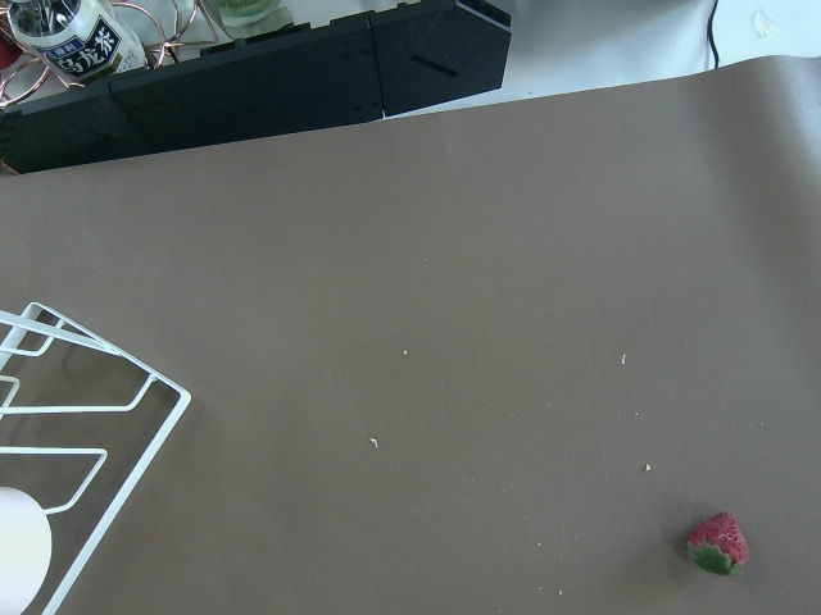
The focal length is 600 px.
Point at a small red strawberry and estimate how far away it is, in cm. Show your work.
Pixel: (716, 545)
Endpoints: (694, 560), (743, 536)
Size in pixels = sqrt((743 - 694)**2 + (560 - 536)**2) = 55 px
Real size ~ 3.2 cm
Depth = focal length * real size / size in pixels = 600 * 3.2 / 55 = 34.9 cm
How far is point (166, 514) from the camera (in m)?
0.387
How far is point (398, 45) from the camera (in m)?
0.432
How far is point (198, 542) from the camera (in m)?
0.382
